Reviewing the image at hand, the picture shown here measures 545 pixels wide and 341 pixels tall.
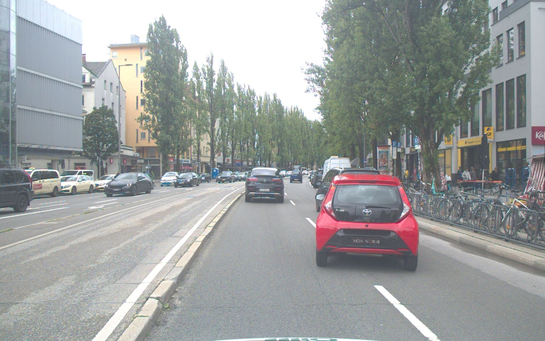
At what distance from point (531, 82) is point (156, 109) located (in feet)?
182

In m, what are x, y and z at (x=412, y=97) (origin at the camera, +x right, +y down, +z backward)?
(7.89, -3.92, -26.69)

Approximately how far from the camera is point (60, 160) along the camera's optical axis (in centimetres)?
5847

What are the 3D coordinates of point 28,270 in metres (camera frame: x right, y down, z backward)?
(-3.60, 1.41, -6.64)

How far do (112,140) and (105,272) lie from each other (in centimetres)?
6504

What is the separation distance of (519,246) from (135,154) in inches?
2995

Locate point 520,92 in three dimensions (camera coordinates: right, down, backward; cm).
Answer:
(1758, -521, -3315)

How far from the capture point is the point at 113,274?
636 cm

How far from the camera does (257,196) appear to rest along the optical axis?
21164 mm

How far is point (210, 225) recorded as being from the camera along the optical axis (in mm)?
11878

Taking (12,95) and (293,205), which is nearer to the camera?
(293,205)

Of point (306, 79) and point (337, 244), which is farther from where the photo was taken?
point (306, 79)

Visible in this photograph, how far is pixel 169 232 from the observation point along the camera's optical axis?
34.2ft

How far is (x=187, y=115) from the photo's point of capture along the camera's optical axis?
255 feet

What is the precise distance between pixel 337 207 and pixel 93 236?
5668mm

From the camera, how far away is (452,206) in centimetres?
1324

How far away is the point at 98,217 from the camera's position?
14024mm

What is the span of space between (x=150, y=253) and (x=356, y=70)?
24040 millimetres

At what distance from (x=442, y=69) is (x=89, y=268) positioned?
2293 cm

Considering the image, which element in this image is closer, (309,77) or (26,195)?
(26,195)

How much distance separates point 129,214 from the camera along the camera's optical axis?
14701 mm

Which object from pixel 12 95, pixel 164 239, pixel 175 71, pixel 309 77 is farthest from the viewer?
pixel 175 71

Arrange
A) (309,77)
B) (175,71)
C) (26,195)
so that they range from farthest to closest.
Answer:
(175,71) > (309,77) > (26,195)
